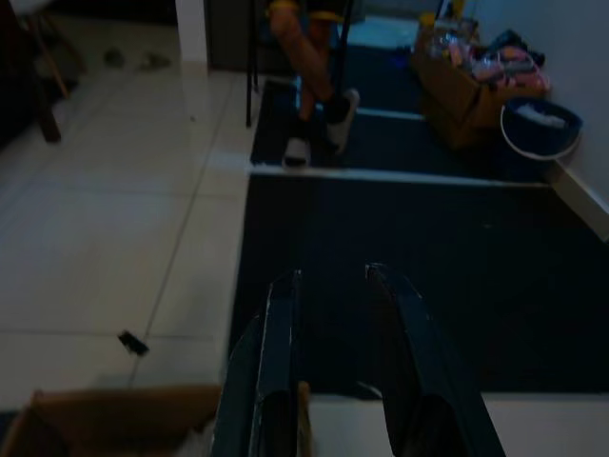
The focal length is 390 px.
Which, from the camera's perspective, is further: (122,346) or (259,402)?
(122,346)

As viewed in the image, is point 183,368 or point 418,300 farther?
point 183,368

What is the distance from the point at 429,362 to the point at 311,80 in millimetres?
1397

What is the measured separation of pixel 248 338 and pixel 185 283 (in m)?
1.00

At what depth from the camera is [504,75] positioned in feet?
5.20

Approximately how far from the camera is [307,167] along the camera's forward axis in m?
1.49

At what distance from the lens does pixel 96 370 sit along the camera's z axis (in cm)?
84.2

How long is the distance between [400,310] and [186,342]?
91.1 cm

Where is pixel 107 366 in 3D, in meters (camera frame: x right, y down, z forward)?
(-0.428, 0.309, 0.851)

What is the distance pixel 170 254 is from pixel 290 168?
1.880ft

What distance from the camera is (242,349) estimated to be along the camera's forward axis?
3.24 inches

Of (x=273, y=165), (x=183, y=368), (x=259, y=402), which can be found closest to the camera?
(x=259, y=402)

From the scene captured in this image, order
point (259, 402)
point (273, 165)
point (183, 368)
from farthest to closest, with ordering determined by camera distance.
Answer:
1. point (273, 165)
2. point (183, 368)
3. point (259, 402)

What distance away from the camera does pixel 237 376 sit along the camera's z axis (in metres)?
0.07

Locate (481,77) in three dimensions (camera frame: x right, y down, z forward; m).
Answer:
(0.727, -0.596, 1.587)

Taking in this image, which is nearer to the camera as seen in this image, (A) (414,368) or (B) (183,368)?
(A) (414,368)

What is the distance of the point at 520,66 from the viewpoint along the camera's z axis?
5.232ft

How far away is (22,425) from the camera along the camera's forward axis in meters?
0.58

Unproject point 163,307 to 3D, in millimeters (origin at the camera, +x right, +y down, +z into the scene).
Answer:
(-347, 206, 968)

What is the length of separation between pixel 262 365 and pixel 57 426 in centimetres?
77.7

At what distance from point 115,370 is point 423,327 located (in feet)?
3.05

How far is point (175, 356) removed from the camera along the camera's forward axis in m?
0.88

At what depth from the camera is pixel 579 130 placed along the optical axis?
4.690ft
